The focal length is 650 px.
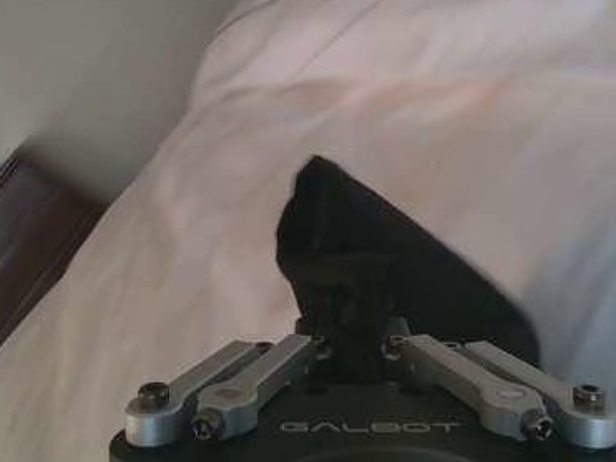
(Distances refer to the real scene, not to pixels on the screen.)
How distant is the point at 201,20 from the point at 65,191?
120.9 cm

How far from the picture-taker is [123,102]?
11.132 ft

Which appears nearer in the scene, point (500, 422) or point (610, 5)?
point (500, 422)

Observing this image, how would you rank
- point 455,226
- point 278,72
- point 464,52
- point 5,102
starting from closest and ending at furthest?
point 455,226 < point 464,52 < point 278,72 < point 5,102

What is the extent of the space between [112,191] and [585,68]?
3.325 meters

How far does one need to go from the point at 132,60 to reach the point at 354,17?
2998 mm

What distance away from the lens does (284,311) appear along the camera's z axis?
522 millimetres

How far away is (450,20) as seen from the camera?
45.6 centimetres

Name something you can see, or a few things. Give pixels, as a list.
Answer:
- black fabric (374,243)

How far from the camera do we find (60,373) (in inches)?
38.02

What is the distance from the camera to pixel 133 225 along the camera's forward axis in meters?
1.169

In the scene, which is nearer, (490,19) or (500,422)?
(500,422)

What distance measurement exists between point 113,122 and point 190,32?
629mm

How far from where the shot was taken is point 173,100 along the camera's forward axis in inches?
136.80

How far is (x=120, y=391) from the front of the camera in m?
0.708

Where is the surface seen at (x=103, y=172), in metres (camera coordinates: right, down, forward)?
(-1.075, -0.314, 3.430)

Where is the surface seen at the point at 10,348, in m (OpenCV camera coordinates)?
(-0.609, 0.239, 1.359)

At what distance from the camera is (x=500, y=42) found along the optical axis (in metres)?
0.415
